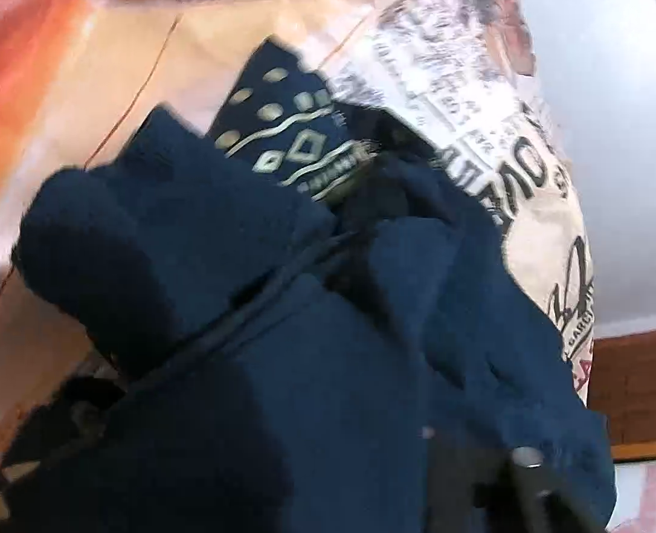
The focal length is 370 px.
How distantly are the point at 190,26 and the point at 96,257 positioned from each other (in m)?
0.111

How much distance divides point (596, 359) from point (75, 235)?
2510mm

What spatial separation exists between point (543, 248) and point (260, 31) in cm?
25.5

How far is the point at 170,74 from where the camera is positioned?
0.391 feet

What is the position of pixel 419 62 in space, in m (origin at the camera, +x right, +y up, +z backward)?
(0.065, 0.139, -0.222)

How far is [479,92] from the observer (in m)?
0.240

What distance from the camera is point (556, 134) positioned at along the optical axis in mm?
577

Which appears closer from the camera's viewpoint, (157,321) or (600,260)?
(157,321)

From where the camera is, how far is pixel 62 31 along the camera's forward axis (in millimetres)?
77

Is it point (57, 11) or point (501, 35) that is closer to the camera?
point (57, 11)

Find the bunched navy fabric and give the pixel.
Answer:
(231, 361)

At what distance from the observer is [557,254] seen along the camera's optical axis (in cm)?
27.4

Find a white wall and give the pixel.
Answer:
(655, 150)

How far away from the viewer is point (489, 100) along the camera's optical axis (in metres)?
0.243

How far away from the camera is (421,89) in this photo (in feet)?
0.726

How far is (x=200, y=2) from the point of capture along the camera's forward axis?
12.4cm

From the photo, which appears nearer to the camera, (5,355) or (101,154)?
(5,355)

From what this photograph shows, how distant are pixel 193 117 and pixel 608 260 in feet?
6.895

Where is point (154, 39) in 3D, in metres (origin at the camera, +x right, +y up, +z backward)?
(-0.063, 0.086, -0.109)
